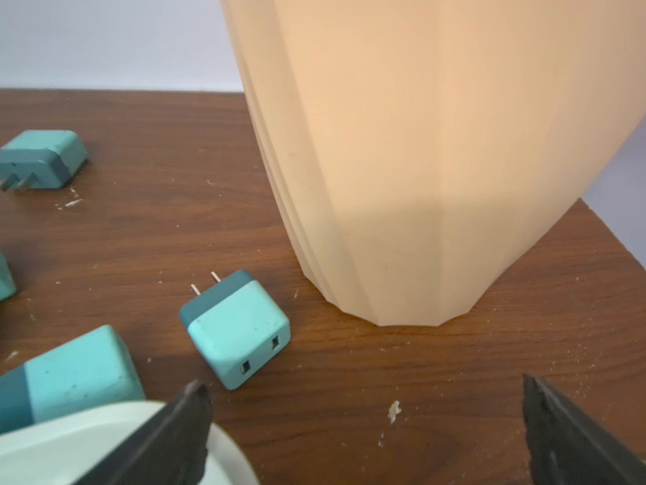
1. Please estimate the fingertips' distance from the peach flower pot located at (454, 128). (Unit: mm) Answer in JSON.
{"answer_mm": 80}
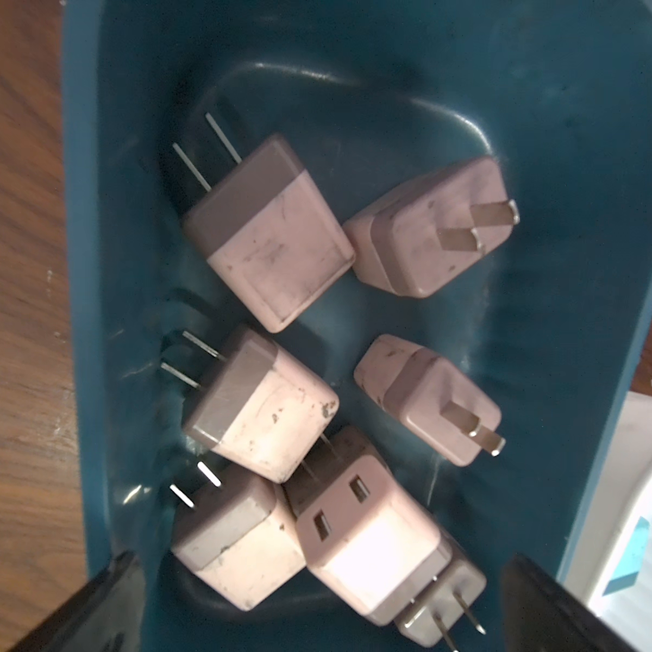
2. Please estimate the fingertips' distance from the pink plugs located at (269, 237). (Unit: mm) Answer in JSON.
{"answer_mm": 82}
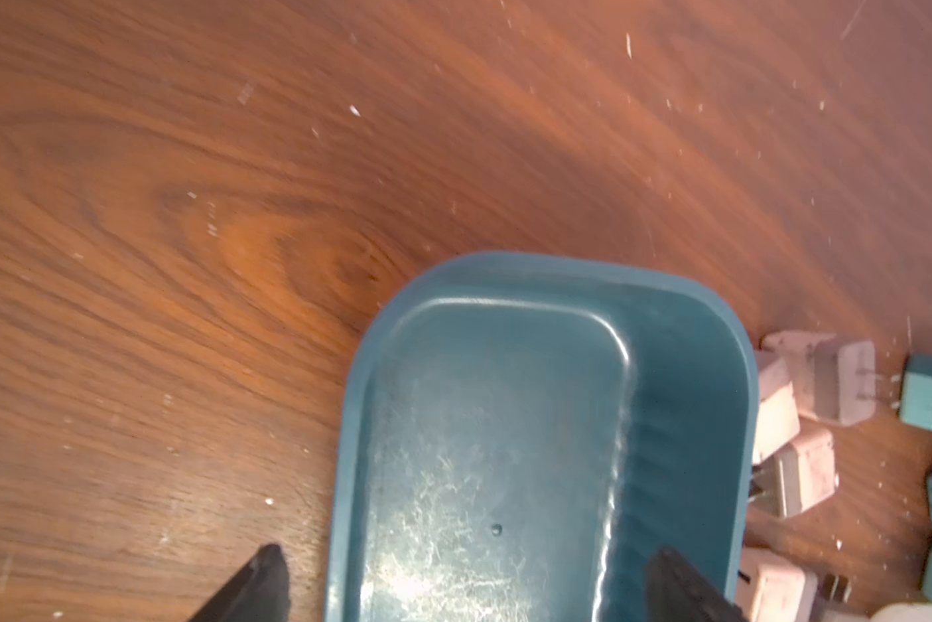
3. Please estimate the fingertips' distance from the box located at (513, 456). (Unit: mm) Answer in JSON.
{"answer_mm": 130}
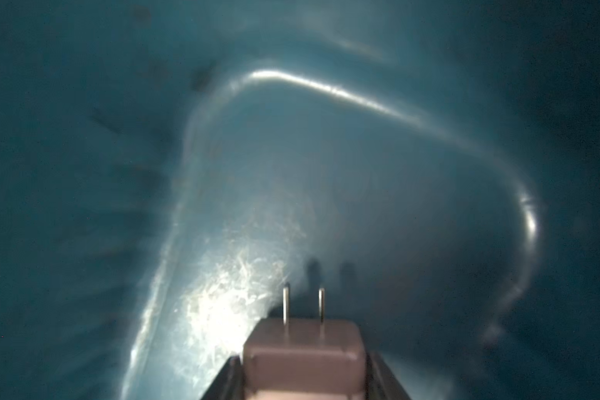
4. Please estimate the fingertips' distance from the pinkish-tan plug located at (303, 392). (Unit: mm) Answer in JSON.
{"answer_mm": 18}
